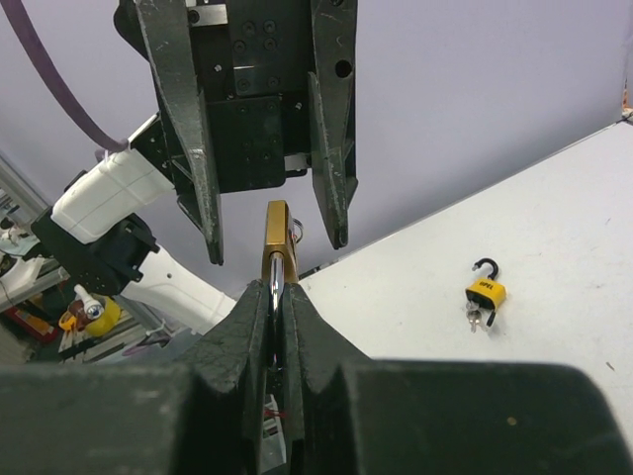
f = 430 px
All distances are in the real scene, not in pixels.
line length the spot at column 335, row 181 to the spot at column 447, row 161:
728 mm
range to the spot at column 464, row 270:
736 mm
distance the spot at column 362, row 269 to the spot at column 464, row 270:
184 mm
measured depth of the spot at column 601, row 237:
685 mm
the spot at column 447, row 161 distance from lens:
852 mm
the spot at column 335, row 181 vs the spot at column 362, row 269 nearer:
the spot at column 335, row 181
